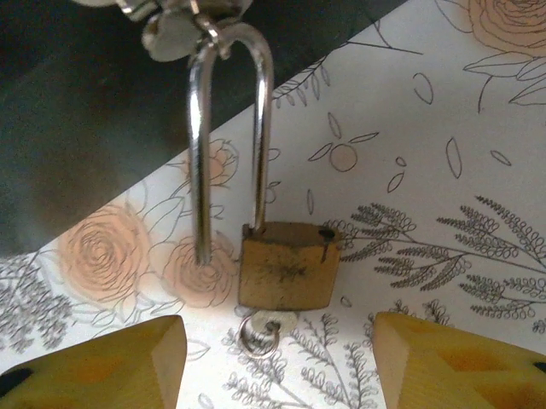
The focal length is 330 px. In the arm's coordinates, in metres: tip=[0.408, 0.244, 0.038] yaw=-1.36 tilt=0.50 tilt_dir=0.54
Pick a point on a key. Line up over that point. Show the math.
Key: at (258, 327)
Where the gripper would land: (284, 320)
Error right in the picture ≈ -0.012 m
Error up in the picture ≈ -0.007 m
Picture right, in the arm's axes = (cos(yaw), sin(yaw)) = (cos(-1.36), sin(-1.36)) = (0.209, -0.978)
Picture up, in the arm's axes = (-sin(yaw), cos(yaw)) = (0.978, 0.209)
Move = error right × picture right + error up × picture up = -0.012 × (0.209, -0.978) + (-0.007) × (0.978, 0.209) = (-0.009, 0.010) m
Target = tip + move = (0.408, 0.244) + (-0.009, 0.010) = (0.399, 0.254) m
Distance to move = √((-0.009)² + 0.010²) = 0.013 m
Lined up already (within 0.02 m)? 0.013 < 0.02, so yes
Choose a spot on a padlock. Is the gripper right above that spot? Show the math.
Padlock: at (286, 267)
Where the gripper would land: (284, 320)
Error right in the picture ≈ 0.002 m
Error up in the picture ≈ 0.018 m
Picture right, in the arm's axes = (cos(yaw), sin(yaw)) = (cos(-1.36), sin(-1.36)) = (0.209, -0.978)
Picture up, in the arm's axes = (-sin(yaw), cos(yaw)) = (0.978, 0.209)
Move = error right × picture right + error up × picture up = 0.002 × (0.209, -0.978) + 0.018 × (0.978, 0.209) = (0.018, 0.002) m
Target = tip + move = (0.408, 0.244) + (0.018, 0.002) = (0.426, 0.246) m
Distance to move = √(0.018² + 0.002²) = 0.018 m
Lined up (within 0.02 m)? 0.018 < 0.02, so yes
